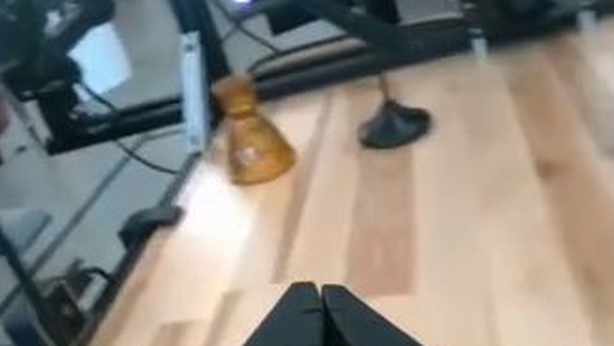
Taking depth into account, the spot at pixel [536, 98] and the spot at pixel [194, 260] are 12.8 in apart.
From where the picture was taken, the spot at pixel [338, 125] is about 24.9 in away.
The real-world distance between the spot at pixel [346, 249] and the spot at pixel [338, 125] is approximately 8.9 in.
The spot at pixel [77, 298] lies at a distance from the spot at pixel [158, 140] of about 15.1 in.
